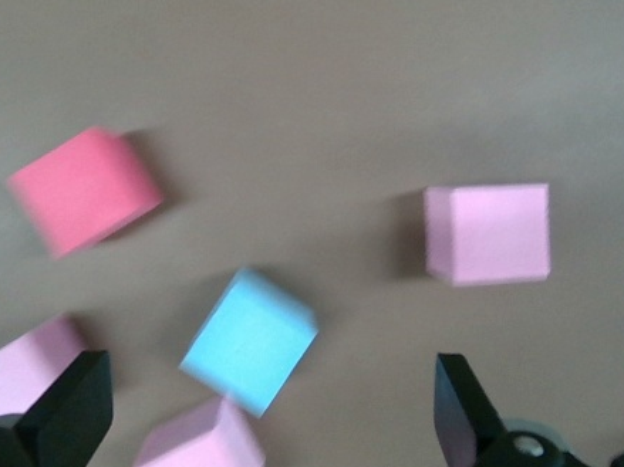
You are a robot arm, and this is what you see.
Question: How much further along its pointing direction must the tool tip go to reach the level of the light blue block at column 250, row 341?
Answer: 7.0 in.

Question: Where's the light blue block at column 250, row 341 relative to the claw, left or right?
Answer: Left.

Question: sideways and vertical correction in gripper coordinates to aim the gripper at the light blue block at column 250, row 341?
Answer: 1.0 in left and 2.2 in down.

